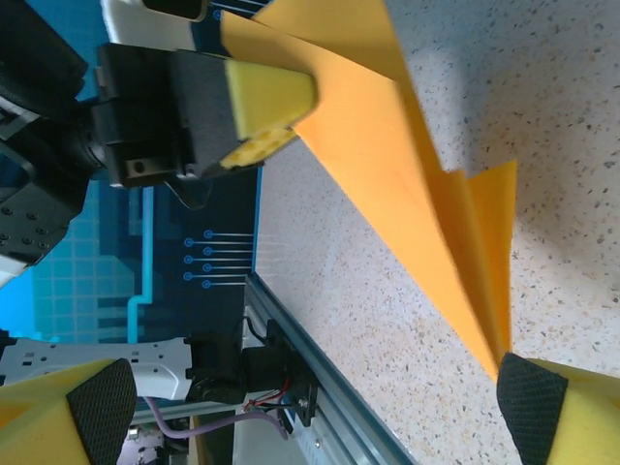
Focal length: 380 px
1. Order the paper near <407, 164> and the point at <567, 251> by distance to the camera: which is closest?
paper near <407, 164>
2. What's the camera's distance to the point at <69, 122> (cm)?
23.3
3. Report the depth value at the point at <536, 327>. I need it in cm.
20.2
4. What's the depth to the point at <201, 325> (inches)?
32.9
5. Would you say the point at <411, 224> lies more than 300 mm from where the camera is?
No.
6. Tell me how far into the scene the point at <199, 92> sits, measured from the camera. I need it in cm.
17.7
